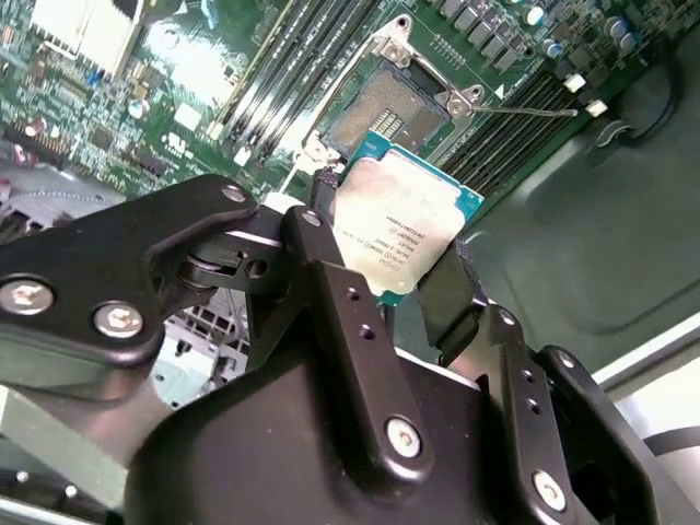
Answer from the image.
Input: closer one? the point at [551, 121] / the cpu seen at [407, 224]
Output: The cpu seen at [407, 224].
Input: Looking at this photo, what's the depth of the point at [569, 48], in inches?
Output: Approximately 9 inches.
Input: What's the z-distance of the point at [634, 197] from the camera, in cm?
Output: It's roughly 20 centimetres from the lens.
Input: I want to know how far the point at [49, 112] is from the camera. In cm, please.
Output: Roughly 25 centimetres from the viewpoint.
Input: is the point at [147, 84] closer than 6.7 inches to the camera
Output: No
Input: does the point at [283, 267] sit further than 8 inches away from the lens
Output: No
